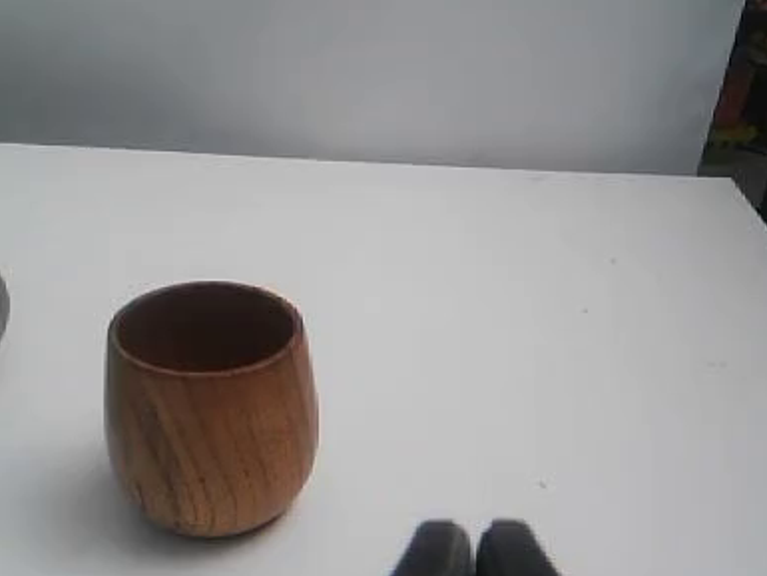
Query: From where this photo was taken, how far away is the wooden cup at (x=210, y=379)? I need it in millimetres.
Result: 321
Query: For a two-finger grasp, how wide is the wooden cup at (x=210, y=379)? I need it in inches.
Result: 2.8
